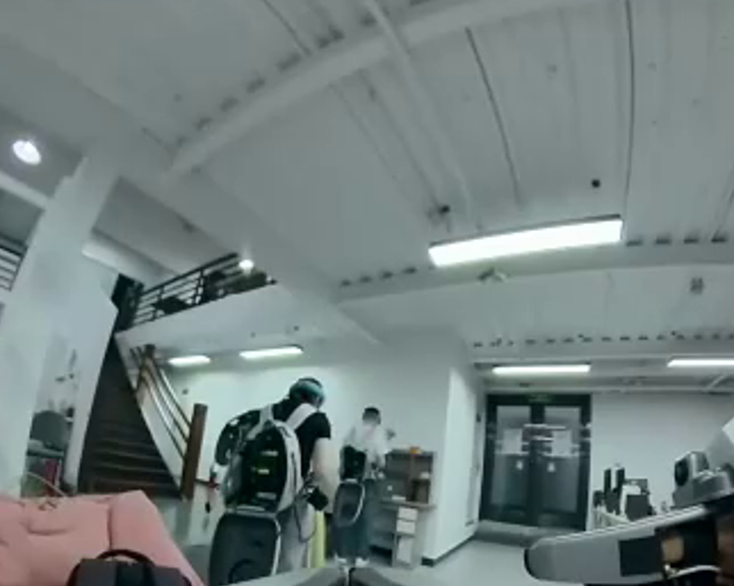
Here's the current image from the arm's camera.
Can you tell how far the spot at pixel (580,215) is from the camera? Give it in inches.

roughly 94.0 in

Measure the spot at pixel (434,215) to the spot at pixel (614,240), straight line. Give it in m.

roughly 1.241 m

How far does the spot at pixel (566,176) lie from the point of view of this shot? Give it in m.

roughly 2.128 m

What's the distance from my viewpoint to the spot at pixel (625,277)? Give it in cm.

roughly 284.6 cm

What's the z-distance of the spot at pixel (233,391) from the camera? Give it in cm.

roughly 515.1 cm

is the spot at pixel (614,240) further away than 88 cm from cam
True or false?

true

